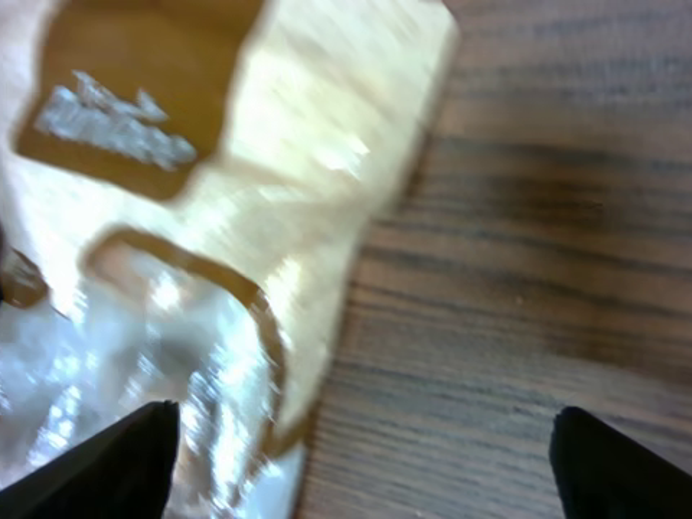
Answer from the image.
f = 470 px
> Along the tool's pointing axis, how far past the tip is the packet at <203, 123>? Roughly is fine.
6 centimetres
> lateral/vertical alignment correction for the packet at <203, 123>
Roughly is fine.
left by 4 centimetres, up by 5 centimetres
